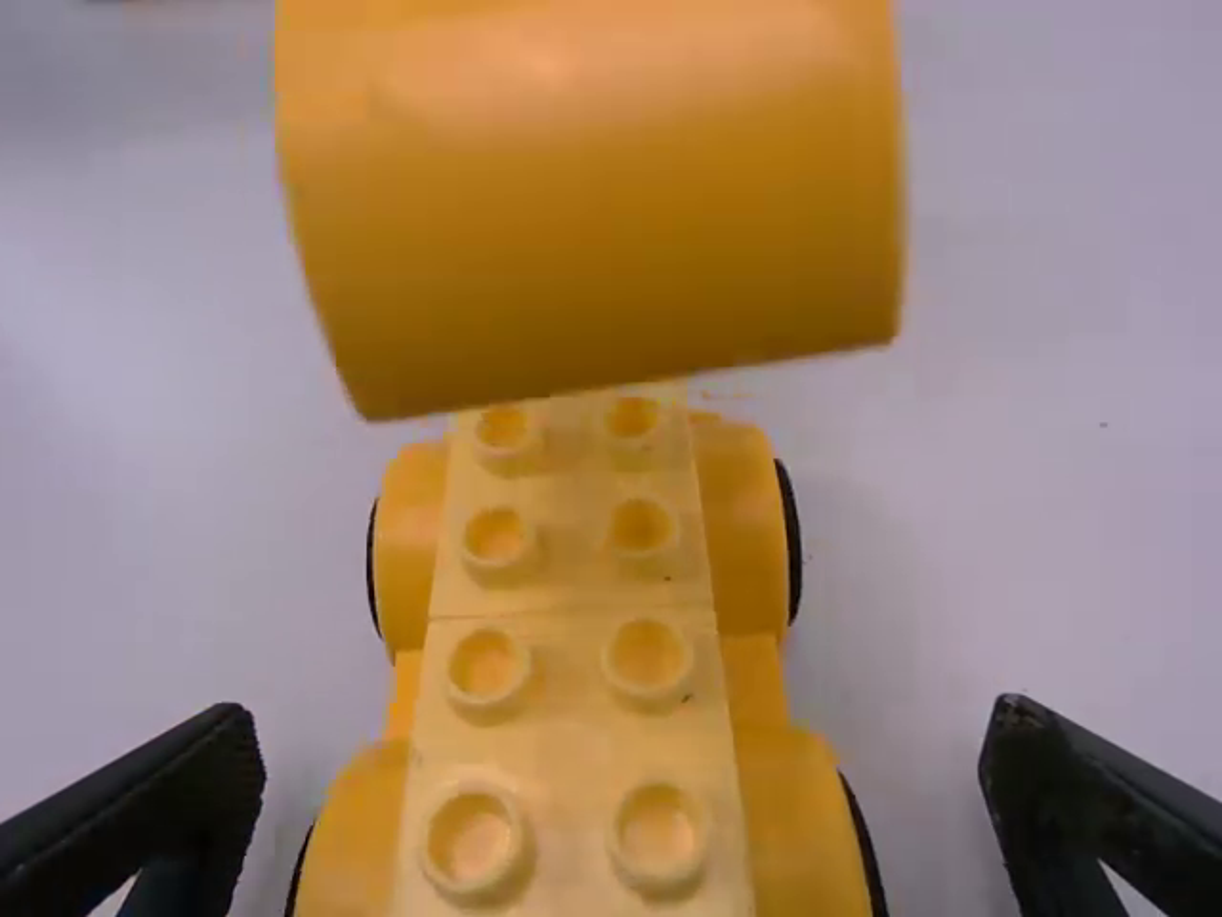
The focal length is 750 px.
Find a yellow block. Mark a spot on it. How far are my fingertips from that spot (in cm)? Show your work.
Where the fingertips would meet: pixel (618, 742), depth: about 9.5 cm
Yellow block: pixel (548, 195), depth: about 4.1 cm
Ahead = object depth - fingertip depth = 4.1 - 9.5 = -5.4 cm
Right of the fingertips: about -0.4 cm
Down from the fingertips: about -5.0 cm
Distance = sqrt(ahead^2 + right^2 + down^2) = sqrt((-5.4)^2 + (-0.4)^2 + (-5.0)^2) = 7.4 cm
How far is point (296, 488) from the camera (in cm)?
15.0
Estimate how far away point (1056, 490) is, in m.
0.140
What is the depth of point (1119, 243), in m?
0.187
